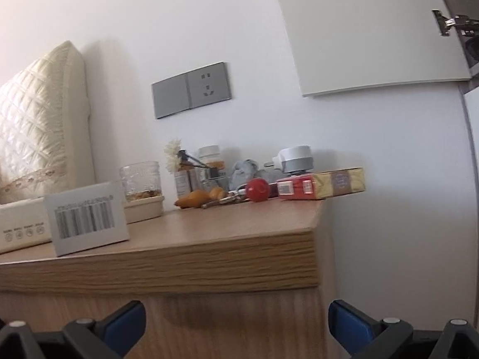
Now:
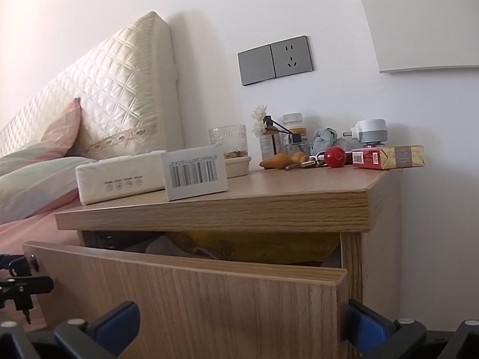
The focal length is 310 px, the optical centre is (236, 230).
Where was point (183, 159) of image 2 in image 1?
[71, 202]
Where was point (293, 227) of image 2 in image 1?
[212, 287]
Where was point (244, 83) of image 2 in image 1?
[157, 116]
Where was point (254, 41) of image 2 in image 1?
[170, 70]
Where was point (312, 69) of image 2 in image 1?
[230, 97]
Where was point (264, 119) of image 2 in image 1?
[178, 153]
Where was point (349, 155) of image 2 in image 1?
[273, 186]
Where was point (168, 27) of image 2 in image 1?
[82, 58]
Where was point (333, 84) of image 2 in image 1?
[252, 112]
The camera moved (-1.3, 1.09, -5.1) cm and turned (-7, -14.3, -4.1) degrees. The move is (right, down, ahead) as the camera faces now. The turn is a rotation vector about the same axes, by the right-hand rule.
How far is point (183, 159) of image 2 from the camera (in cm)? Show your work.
In image 1: (71, 202)
Lens distortion: too large to triangulate
Estimated depth ~ 23.8 cm
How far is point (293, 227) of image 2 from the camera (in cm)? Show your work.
In image 1: (212, 287)
Lens distortion: small
With the camera's turn undone = (212, 287) rotated by (7, 14.3, 4.1) degrees = (287, 250)
Shift in y = 250 - 227 = 23 px
Pixels from centre = 250 - 230 = 20 px
Depth = (focal length * move down - pixels from centre * move ahead) / shift = (310 * 1.09 - 20 * (-5.1)) / 23 = (337.9 - (-102)) / 23 = 439.9 / 23 = 19.1 cm
